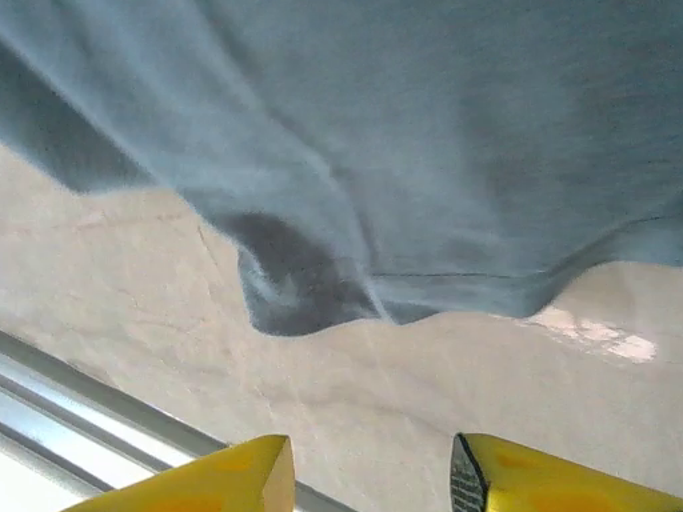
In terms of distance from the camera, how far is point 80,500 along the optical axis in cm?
24.4

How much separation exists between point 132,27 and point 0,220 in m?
0.150

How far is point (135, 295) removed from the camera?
0.621 ft

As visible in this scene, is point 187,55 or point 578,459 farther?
point 578,459

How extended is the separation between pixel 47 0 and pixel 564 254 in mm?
114

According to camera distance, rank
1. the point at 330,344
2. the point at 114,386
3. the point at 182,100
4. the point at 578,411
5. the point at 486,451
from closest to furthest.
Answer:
the point at 486,451
the point at 182,100
the point at 578,411
the point at 330,344
the point at 114,386

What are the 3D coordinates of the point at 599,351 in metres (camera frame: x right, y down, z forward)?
(0.065, 0.024, 0.129)

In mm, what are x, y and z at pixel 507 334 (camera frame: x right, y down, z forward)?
(44, 21, 138)

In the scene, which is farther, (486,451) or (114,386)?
(114,386)

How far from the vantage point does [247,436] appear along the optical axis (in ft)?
0.621

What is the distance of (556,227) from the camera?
11.0 cm

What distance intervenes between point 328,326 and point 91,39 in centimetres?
9.4

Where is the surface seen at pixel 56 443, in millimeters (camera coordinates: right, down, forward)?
(-126, 83, 235)

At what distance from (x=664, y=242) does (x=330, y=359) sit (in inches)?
3.84

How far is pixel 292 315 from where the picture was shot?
0.160 meters

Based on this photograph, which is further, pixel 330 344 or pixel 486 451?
pixel 330 344

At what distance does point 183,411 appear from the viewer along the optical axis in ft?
0.651

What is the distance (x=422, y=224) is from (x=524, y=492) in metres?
0.066

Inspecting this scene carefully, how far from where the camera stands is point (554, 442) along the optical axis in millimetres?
141

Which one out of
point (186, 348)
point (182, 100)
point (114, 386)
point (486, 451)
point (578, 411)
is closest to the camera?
point (486, 451)

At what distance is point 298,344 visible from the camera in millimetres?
167

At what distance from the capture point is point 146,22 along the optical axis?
0.302ft

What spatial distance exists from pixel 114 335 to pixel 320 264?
0.319ft
